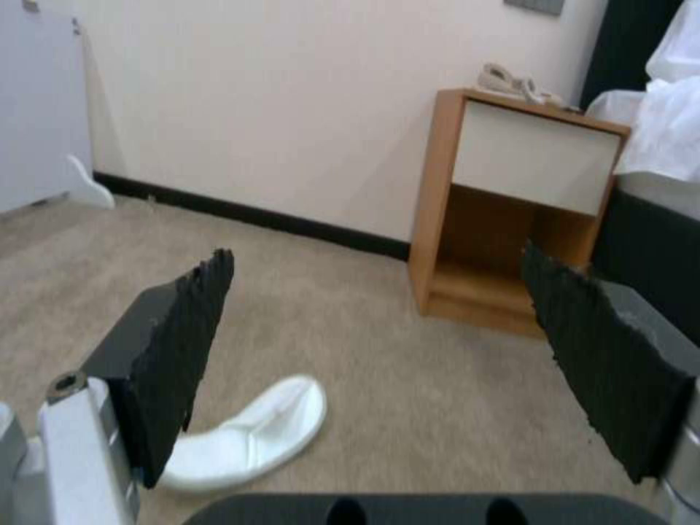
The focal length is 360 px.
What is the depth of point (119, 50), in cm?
109.7
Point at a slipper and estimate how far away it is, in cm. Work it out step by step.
Pixel: (270, 431)
Endpoints: (232, 419), (262, 473)
Size in the image = sqrt((262 - 232)^2 + (473 - 419)^2) = 62 px
Actual size: about 8.2 cm
Depth = focal length * actual size / size in the image = 360 * 8.2 / 62 = 47.6 cm
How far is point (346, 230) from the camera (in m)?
1.22
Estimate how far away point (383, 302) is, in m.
0.96
